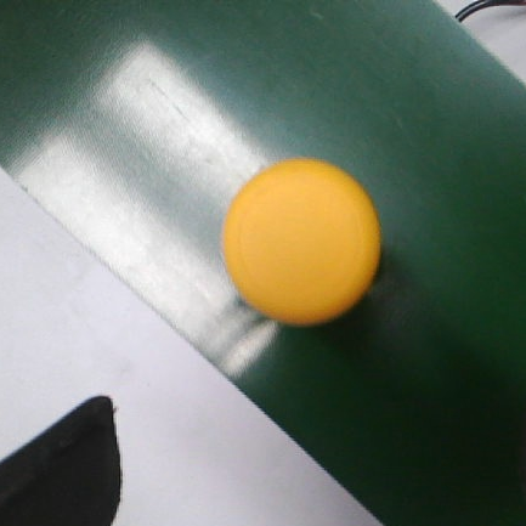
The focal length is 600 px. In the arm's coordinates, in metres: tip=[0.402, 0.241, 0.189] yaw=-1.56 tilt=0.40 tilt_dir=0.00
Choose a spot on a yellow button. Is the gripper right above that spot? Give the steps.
Yellow button: pixel (301, 237)
Going straight down, the gripper lands at: (333, 378)
Error right in the image ≈ -0.006 m
Error up in the image ≈ 0.040 m
Image right, in the arm's axes = (cos(yaw), sin(yaw)) = (cos(-1.56), sin(-1.56)) = (0.011, -1.000)
Image up, in the arm's axes = (-sin(yaw), cos(yaw)) = (1.000, 0.011)
Move = error right × image right + error up × image up = -0.006 × (0.011, -1.000) + 0.040 × (1.000, 0.011) = (0.040, 0.006) m
Goal = tip + move = (0.402, 0.241) + (0.040, 0.006) = (0.442, 0.247) m
Distance to move = √(0.040² + 0.006²) = 0.040 m
Lined up (within 0.02 m)? 0.040 ≥ 0.02, so no
